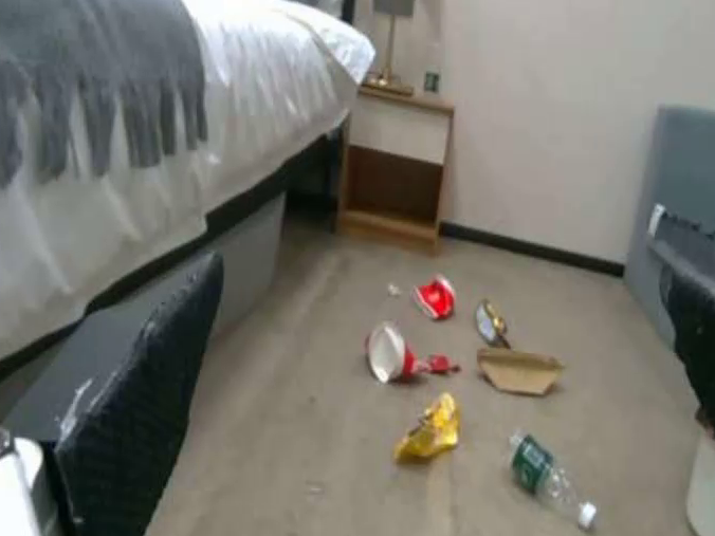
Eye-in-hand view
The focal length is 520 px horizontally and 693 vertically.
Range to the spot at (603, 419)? Approximately 114.7 centimetres.
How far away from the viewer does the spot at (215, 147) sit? Approximately 89.3 centimetres.
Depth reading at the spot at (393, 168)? Approximately 208.3 centimetres.
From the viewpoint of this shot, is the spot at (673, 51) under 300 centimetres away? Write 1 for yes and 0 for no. 1
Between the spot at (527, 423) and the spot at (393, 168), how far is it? Approximately 115.8 centimetres.
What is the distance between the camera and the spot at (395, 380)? Approximately 113.4 centimetres.
